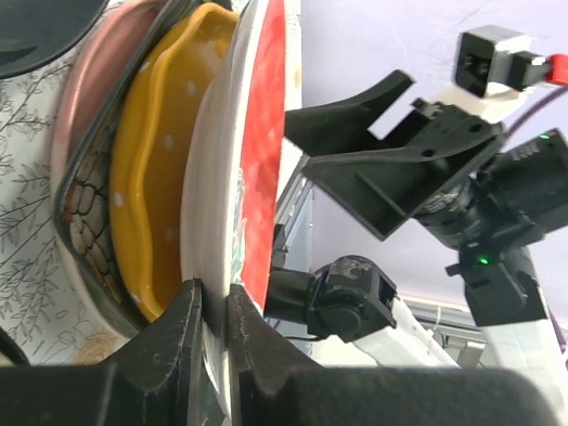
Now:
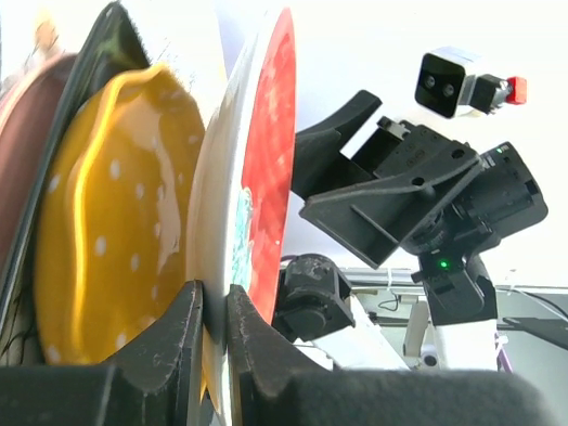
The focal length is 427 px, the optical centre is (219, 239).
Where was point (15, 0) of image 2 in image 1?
out of view
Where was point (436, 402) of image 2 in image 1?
on the gripper
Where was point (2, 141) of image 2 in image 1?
[108, 41]
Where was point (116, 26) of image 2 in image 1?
out of view
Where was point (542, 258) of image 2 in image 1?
out of view
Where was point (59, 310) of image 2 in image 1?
[128, 159]
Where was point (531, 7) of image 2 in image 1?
out of view
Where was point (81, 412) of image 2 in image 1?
on the gripper
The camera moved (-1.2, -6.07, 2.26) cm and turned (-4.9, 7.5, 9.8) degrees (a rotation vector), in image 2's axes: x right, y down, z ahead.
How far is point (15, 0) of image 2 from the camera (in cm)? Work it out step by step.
Match in image 1: out of view, so can't triangulate
Depth by eye ≈ 17.9 cm
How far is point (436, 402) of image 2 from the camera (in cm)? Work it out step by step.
Match in image 1: it moves with the camera, so can't triangulate
Depth by eye ≈ 3.2 cm
